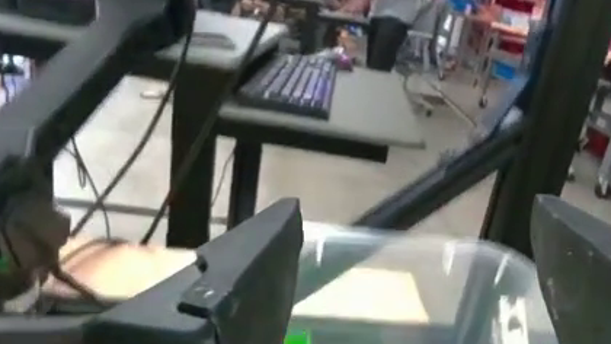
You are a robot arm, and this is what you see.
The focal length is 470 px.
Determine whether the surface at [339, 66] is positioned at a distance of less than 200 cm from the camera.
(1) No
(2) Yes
(2) Yes
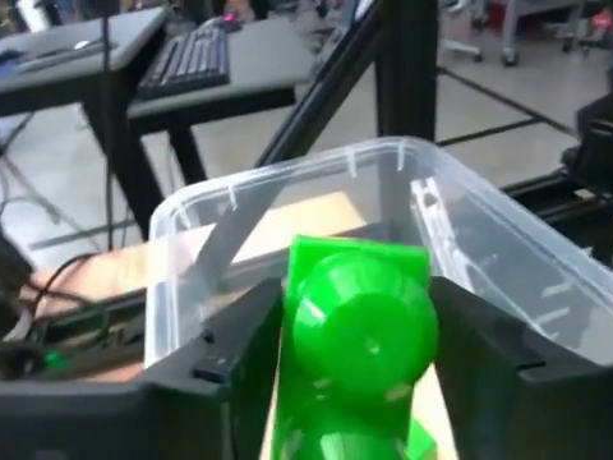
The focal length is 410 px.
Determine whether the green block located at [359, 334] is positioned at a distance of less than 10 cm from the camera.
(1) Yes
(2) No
(1) Yes
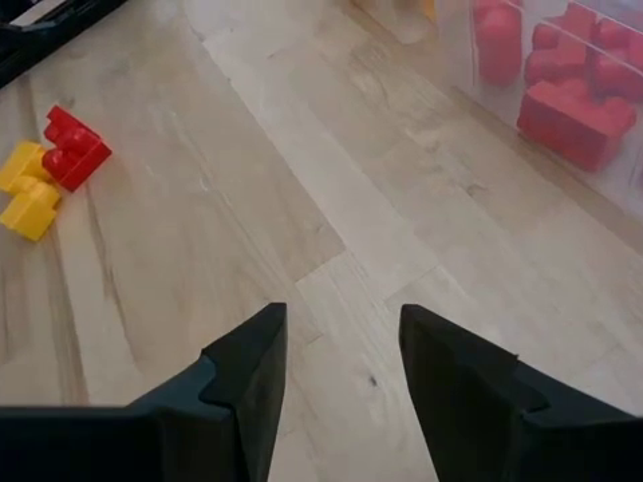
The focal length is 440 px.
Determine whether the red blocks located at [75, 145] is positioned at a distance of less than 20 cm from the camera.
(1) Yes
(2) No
(2) No
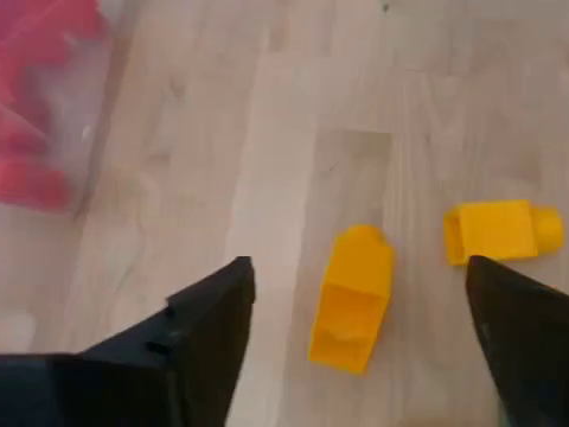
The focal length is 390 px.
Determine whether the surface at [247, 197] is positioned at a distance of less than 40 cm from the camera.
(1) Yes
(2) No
(1) Yes
